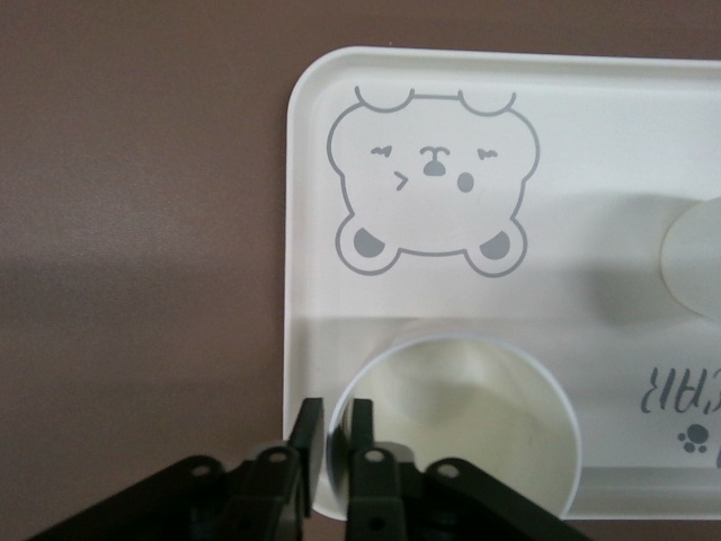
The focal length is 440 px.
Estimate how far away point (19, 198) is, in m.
0.209
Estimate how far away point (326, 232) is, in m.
0.211
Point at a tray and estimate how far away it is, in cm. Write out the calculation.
Pixel: (499, 194)
Edge pixels: (286, 280), (664, 285)
Size in the image = √((664 − 286)² + (285 − 280)²) = 378 px
Physical size ≈ 18.8 cm
Depth = focal length × physical size / size in the image = 440 × 18.8 / 378 = 21.9 cm
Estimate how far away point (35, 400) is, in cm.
21.3
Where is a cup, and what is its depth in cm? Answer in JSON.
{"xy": [454, 393], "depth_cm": 20.7}
